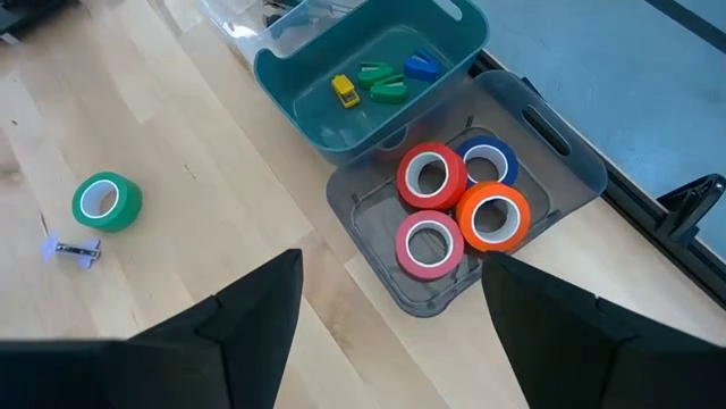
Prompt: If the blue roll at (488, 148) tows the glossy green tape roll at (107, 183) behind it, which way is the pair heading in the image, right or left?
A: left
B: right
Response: B

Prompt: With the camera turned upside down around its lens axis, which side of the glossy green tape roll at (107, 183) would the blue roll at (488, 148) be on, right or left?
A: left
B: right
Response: A

